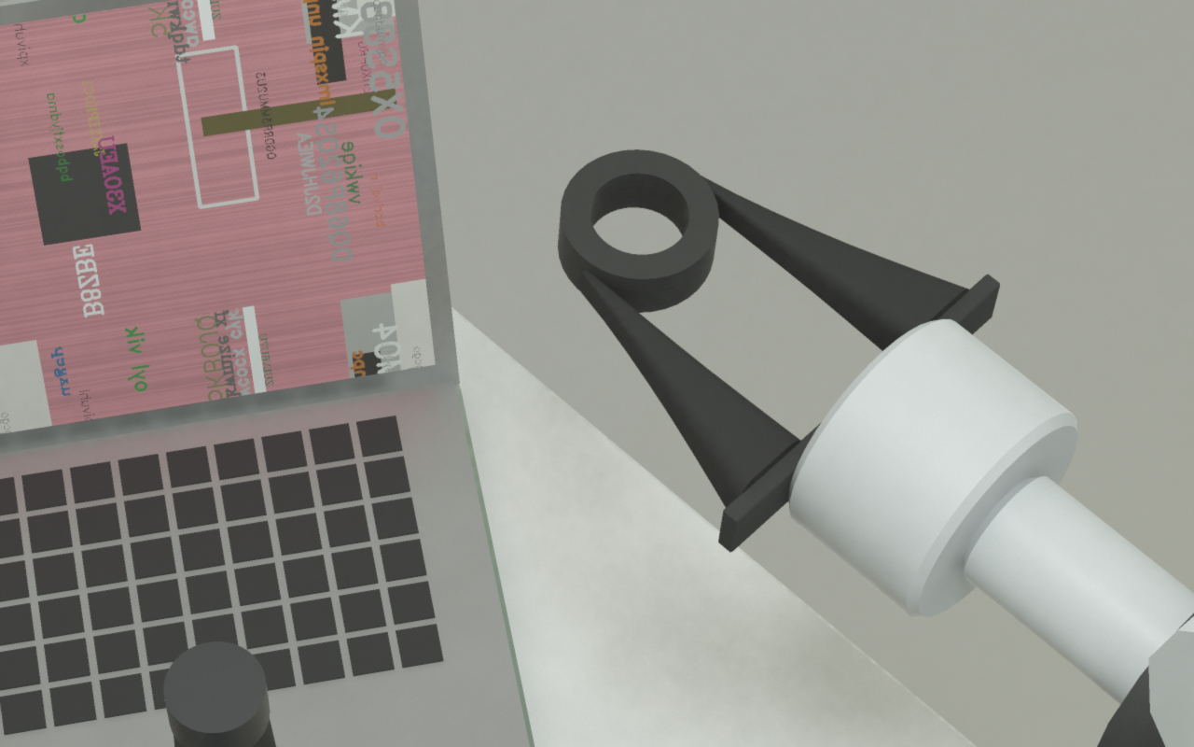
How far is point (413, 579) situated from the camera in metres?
1.424

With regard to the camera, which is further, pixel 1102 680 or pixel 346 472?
pixel 346 472

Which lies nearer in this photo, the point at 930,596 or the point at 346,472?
the point at 930,596

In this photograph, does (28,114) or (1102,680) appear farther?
(28,114)

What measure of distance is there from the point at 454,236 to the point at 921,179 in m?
0.317

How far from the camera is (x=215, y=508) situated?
1438mm

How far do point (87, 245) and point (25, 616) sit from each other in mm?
144

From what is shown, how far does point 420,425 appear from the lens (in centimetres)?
146.1

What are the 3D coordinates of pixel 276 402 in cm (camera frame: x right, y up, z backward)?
(-12.7, -1.2, -146.2)

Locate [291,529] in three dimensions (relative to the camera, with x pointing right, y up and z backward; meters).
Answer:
(-0.119, -0.061, -1.434)

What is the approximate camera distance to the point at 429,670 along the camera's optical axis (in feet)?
4.604

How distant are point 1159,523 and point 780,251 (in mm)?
1206

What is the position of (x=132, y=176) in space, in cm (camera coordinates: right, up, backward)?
(-17.6, 7.5, -139.5)

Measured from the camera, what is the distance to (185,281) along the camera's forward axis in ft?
4.672

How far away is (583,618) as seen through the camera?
4.700 feet

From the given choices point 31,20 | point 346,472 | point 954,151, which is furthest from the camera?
point 954,151

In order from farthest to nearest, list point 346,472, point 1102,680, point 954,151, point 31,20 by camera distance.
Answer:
point 954,151, point 346,472, point 31,20, point 1102,680

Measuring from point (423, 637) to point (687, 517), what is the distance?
0.398 feet

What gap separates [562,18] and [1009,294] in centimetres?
37.3

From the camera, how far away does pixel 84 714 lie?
4.562ft

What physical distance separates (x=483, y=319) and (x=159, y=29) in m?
1.063

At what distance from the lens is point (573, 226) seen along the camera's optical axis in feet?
3.860

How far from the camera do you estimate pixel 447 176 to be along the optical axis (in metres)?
2.479
